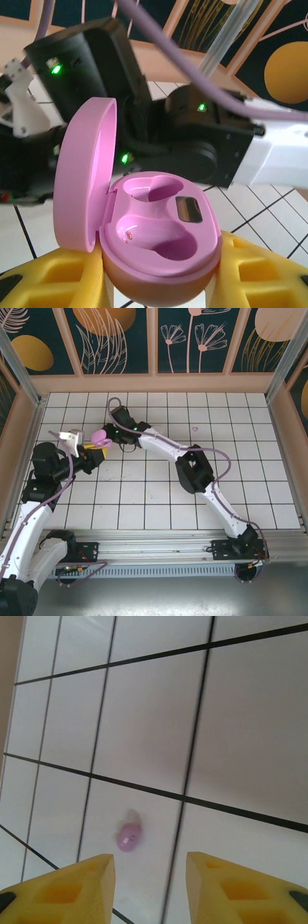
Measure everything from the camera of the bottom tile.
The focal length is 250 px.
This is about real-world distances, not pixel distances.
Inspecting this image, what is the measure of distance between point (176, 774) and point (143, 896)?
9.1cm

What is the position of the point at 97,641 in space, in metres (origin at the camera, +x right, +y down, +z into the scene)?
(-0.054, -0.123, 0.240)

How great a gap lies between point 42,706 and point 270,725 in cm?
25.9

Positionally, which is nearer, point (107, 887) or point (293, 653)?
point (107, 887)

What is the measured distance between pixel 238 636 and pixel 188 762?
8.1 centimetres

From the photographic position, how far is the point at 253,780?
5.55 inches

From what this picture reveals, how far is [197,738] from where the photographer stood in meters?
0.17

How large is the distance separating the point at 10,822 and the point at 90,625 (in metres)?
0.26

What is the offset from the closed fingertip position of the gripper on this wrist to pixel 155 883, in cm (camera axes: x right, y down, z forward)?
(0.2, 4.3, 8.2)

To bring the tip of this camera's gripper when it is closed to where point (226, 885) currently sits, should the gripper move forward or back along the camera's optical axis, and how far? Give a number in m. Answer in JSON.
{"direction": "back", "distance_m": 0.024}

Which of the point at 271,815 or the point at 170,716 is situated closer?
the point at 271,815

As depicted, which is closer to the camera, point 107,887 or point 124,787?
point 107,887

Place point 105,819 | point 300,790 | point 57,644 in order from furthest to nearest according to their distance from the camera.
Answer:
point 57,644 → point 105,819 → point 300,790

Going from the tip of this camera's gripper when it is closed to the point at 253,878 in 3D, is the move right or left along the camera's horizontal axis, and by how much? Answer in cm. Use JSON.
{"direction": "right", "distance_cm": 2.9}

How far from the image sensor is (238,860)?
0.466 ft

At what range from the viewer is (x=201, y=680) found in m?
0.17

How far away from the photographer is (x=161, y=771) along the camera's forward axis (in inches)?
7.08

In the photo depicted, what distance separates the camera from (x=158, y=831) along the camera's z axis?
17.8cm

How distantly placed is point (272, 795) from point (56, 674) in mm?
260

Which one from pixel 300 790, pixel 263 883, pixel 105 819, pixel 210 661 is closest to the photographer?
pixel 263 883

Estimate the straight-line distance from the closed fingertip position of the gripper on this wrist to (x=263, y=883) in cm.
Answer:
4.0

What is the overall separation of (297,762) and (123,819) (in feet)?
0.41

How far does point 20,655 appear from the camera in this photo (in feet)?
1.15

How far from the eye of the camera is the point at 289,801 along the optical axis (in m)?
0.13

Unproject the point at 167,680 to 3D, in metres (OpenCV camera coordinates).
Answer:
(0.009, -0.065, 0.184)

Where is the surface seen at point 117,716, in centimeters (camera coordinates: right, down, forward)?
(-3.1, -4.5, 21.3)

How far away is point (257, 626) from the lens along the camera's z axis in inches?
5.80
